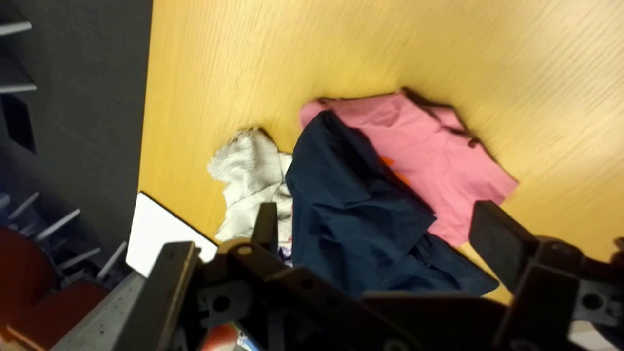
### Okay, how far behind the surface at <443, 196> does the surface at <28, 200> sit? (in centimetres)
227.2 cm

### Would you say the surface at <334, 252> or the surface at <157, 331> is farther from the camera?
the surface at <334, 252>

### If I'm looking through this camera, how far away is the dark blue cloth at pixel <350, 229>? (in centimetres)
40.5 cm

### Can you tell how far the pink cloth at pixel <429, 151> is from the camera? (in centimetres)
39.1 cm

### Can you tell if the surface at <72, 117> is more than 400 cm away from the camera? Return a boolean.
false

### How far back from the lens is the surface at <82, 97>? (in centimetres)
183.6 cm

